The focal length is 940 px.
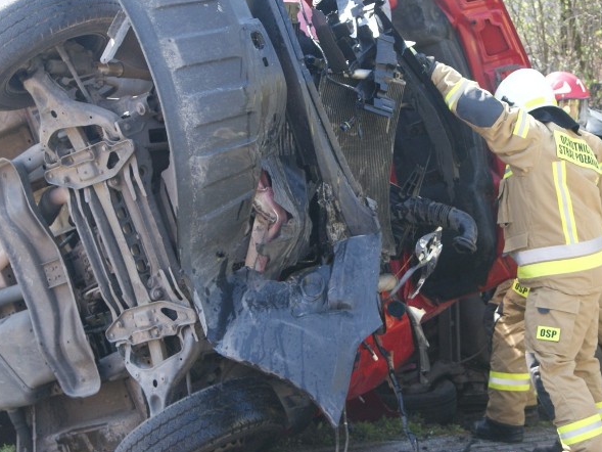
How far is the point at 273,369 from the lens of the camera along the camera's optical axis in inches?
111

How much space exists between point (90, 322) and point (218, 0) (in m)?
1.34

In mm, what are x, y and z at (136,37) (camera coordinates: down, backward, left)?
(-589, -2931, 514)

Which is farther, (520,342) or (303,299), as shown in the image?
(520,342)

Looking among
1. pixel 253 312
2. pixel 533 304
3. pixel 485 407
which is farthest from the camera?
pixel 485 407

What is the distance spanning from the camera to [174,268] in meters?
3.10

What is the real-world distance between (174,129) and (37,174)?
2.92 ft

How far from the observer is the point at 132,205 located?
3136mm

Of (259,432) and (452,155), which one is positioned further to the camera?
(452,155)

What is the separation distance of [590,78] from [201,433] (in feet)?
26.0

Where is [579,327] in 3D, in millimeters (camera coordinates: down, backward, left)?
(418, -3827, -1142)

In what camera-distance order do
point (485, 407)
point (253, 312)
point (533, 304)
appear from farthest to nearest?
point (485, 407)
point (533, 304)
point (253, 312)

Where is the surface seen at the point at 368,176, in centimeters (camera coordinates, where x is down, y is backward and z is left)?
(-19, -354, -26)

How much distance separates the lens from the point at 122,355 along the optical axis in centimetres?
328

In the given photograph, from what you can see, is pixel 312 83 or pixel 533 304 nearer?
pixel 312 83

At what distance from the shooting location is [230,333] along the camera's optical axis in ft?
9.54

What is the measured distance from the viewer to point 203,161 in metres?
2.82

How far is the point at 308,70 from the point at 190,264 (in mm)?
753

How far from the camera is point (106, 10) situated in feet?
10.6

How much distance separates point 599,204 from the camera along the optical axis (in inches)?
158

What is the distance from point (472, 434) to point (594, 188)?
1.32 meters

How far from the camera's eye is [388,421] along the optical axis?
4.52 meters

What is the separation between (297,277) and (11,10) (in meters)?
1.32
